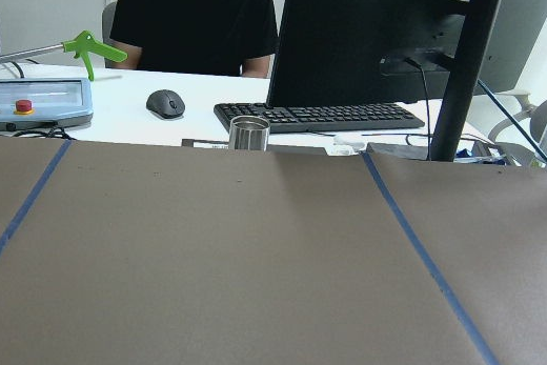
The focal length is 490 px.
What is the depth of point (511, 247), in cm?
49.6
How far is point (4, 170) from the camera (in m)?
0.565
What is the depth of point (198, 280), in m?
0.417
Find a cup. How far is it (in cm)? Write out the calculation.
Location: (248, 130)
Edges: (229, 131), (268, 133)
Size in pixels = √((268 - 229)² + (133 - 131)²) = 39 px
True size ≈ 5.6 cm
Depth = focal length · true size / size in pixels = 490 · 5.6 / 39 = 70.4 cm
